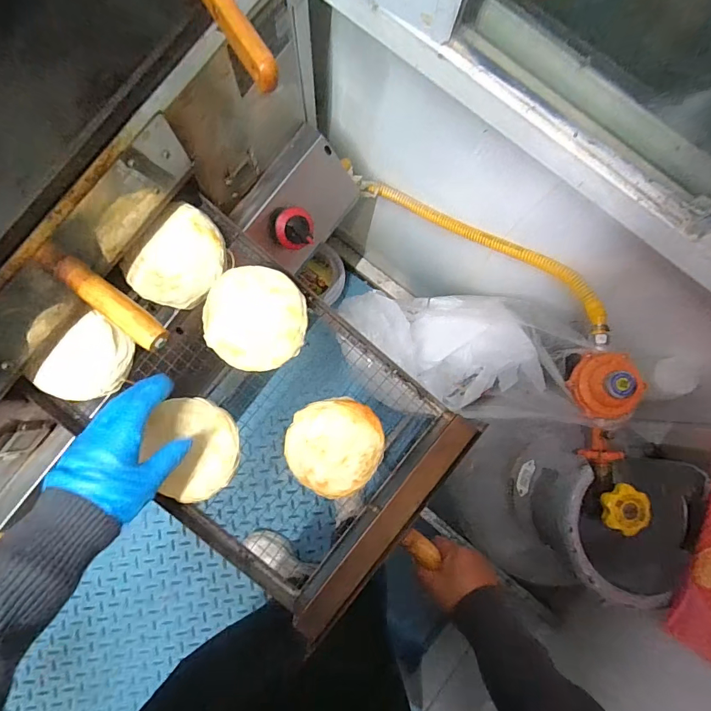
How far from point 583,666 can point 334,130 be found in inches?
39.20

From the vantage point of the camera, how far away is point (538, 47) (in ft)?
1.349

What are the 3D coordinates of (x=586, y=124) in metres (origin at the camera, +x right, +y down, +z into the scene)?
(0.221, -0.220, 0.415)

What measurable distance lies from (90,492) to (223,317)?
209 millimetres

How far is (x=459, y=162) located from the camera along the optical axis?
593 millimetres

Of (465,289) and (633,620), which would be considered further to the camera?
(465,289)

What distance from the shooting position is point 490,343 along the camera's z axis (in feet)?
2.234

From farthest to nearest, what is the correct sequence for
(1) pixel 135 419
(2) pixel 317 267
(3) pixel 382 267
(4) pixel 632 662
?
(3) pixel 382 267 > (2) pixel 317 267 > (4) pixel 632 662 > (1) pixel 135 419

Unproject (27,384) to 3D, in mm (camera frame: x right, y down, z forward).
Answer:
(-337, 30, 434)

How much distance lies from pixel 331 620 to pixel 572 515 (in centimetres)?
28.4

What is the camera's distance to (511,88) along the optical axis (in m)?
0.403

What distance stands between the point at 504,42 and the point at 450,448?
40.9cm

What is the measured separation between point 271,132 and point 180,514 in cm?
47.1

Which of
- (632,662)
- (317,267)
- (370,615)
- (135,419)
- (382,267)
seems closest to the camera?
(135,419)

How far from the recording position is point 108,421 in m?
0.361

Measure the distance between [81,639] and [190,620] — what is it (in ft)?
0.910

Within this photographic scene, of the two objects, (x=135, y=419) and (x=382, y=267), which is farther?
(x=382, y=267)

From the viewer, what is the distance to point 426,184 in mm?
697

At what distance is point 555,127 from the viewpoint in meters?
0.399

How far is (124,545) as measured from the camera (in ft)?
3.478

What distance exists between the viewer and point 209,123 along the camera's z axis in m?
0.438

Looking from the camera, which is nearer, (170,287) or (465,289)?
(170,287)

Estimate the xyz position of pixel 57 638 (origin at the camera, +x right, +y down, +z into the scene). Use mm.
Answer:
(-746, 711, 1034)
